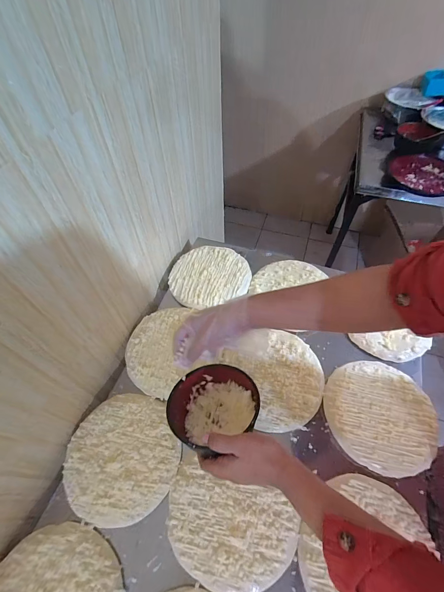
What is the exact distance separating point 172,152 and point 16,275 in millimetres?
432

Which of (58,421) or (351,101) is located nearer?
(58,421)

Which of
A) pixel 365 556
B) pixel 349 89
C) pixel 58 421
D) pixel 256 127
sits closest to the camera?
pixel 365 556

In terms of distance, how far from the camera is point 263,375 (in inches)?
22.60

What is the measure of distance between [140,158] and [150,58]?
0.513 ft

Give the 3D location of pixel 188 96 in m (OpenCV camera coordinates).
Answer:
(-0.073, -0.440, 0.633)

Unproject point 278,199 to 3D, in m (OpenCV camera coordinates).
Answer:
(0.370, -0.632, 1.876)

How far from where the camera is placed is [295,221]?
196.4 centimetres

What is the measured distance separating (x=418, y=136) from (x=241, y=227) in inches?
40.77

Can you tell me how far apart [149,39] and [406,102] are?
44.75 inches

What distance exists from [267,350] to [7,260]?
1.542 ft

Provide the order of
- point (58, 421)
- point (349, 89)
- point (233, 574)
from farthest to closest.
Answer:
point (349, 89)
point (58, 421)
point (233, 574)

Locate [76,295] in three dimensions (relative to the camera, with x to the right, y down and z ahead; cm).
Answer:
(-23.5, 0.0, 46.3)

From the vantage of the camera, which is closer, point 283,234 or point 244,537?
point 244,537

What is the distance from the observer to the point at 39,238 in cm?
36.4

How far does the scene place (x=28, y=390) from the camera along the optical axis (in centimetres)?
41.3

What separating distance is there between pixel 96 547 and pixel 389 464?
0.491 metres

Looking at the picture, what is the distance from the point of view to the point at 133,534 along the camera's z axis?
1.487 feet

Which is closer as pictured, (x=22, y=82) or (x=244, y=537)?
(x=22, y=82)

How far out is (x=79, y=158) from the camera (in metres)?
0.390

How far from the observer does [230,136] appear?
4.970 feet

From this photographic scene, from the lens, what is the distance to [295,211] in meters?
1.937

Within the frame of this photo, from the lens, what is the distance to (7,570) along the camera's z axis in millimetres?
426
